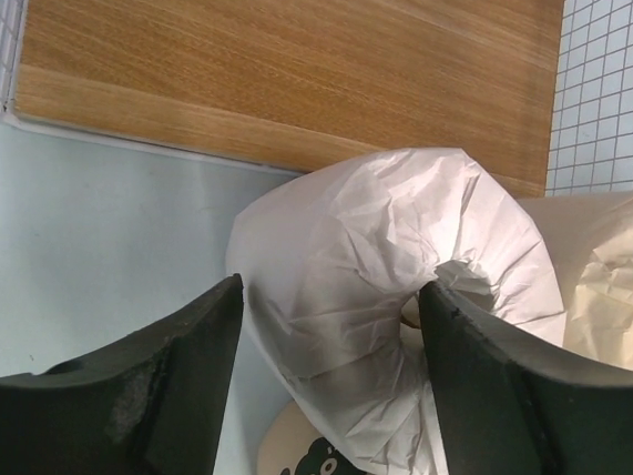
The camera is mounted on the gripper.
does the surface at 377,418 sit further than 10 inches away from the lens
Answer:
Nope
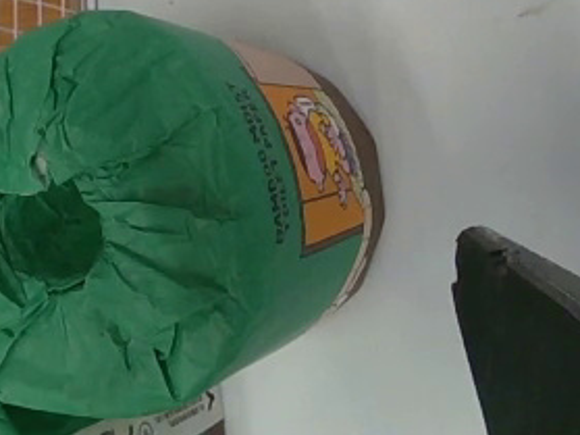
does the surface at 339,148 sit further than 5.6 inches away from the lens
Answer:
Yep
